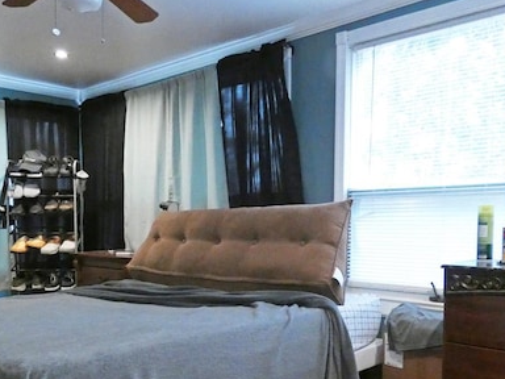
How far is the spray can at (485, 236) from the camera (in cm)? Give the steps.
Endpoints: (485, 204), (484, 261)
Real size ≈ 23.4 cm
Size in the image = √((485 - 484)² + (261 - 204)²) = 57 px
Focal length ≈ 520 px
Distance = focal length × real size / size in the image = 520 × 23.4 / 57 = 213.5 cm
